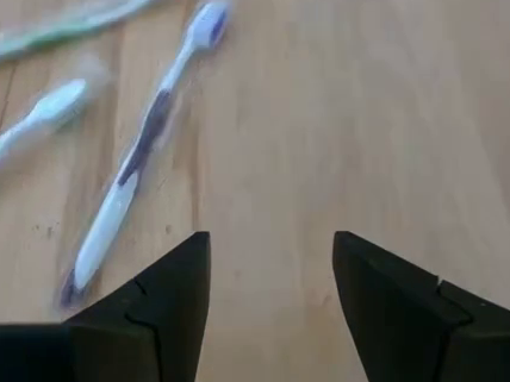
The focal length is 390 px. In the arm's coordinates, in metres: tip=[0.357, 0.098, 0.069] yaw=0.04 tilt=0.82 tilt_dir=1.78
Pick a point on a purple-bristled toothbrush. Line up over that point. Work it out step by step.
Purple-bristled toothbrush: pixel (210, 19)
Going straight down, the gripper lands at: (286, 288)
Error right in the image: about -0.033 m
Error up in the image: about 0.147 m
Image right, in the arm's axes = (cos(yaw), sin(yaw)) = (cos(0.04), sin(0.04)) = (0.999, 0.040)
Image up, in the arm's axes = (-sin(yaw), cos(yaw)) = (-0.040, 0.999)
Move = error right * image right + error up * image up = -0.033 * (0.999, 0.040) + 0.147 * (-0.040, 0.999) = (-0.039, 0.146) m
Goal = tip + move = (0.357, 0.098) + (-0.039, 0.146) = (0.318, 0.244) m
Distance to move = sqrt((-0.039)^2 + 0.146^2) = 0.151 m
Lined up already (within 0.02 m)? 0.151 >= 0.02, so no
